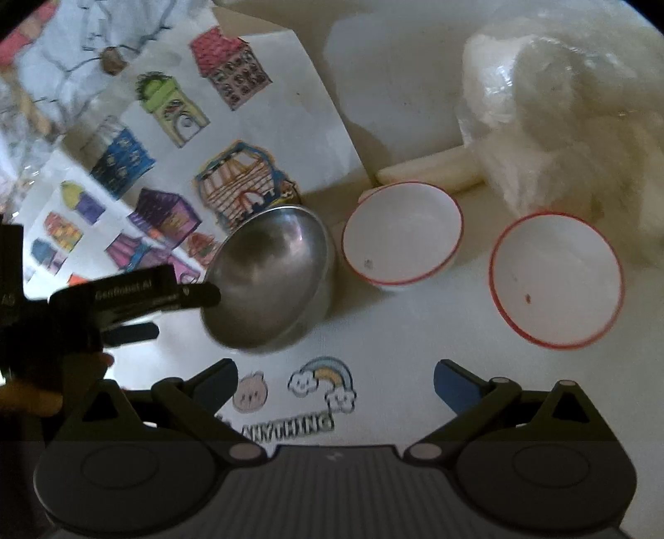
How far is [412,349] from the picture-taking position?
0.676 feet

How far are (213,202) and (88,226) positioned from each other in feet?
0.455

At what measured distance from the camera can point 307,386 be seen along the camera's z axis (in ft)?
0.752

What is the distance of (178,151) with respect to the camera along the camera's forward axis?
0.660 ft

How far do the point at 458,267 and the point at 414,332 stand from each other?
0.059m

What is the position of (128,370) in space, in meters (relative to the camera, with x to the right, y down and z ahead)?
(-0.289, 0.115, 0.348)

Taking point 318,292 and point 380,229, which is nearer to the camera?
point 318,292

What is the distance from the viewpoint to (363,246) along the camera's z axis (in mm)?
232

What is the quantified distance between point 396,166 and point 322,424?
0.720 feet

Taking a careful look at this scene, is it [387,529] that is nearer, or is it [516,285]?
[387,529]

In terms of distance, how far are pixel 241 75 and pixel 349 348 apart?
0.701 feet

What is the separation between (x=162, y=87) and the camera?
0.154 metres

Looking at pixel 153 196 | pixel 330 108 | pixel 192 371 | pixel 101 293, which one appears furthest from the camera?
pixel 192 371

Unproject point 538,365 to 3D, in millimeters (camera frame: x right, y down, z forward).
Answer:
(129, 48, 160)

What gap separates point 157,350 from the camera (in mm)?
332

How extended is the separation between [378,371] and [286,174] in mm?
173

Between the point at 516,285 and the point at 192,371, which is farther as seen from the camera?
the point at 192,371

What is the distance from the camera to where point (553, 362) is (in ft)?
0.512

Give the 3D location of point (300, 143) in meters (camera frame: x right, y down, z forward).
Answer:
(-0.028, -0.114, 0.221)

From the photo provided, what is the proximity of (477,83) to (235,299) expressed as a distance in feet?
0.794

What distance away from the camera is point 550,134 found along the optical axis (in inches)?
4.83

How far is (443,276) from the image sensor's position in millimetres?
218

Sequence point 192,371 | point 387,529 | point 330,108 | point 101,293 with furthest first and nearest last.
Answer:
point 192,371, point 330,108, point 101,293, point 387,529
